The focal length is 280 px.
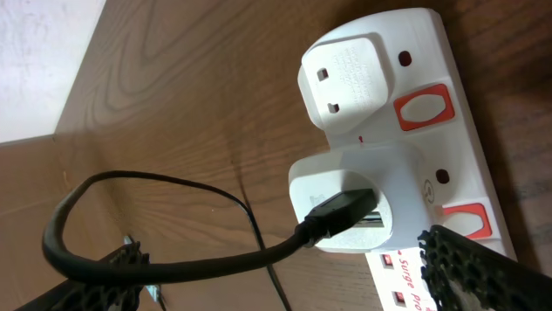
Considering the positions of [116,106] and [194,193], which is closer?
[194,193]

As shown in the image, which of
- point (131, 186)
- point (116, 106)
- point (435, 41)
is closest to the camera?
point (435, 41)

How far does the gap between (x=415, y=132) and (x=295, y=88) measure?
3.70 inches

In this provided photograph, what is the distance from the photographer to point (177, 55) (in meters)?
0.288

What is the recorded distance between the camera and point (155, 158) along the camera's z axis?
0.396m

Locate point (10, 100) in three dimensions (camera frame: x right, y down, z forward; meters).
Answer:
(-0.577, -0.119, 0.601)

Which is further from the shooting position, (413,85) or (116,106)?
(116,106)

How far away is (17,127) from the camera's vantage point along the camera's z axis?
797mm

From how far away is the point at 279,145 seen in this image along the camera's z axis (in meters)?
0.223

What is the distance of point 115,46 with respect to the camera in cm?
38.8

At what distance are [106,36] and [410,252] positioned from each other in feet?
1.509

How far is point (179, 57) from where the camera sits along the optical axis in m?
0.287

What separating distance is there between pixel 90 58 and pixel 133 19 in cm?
21.2

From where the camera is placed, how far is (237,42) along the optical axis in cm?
22.4

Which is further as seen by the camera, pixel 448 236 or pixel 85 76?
pixel 85 76

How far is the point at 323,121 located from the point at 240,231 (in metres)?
0.184

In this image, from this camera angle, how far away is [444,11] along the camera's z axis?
0.128m

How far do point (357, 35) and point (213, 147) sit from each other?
0.636ft

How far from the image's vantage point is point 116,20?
1.199 ft

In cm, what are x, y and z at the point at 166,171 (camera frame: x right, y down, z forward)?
(-14.7, 2.2, 38.0)

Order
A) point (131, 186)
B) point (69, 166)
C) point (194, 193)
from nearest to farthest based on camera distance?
point (194, 193), point (131, 186), point (69, 166)

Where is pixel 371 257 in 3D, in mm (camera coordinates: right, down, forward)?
(54, 57, 160)

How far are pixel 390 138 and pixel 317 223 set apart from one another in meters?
0.065
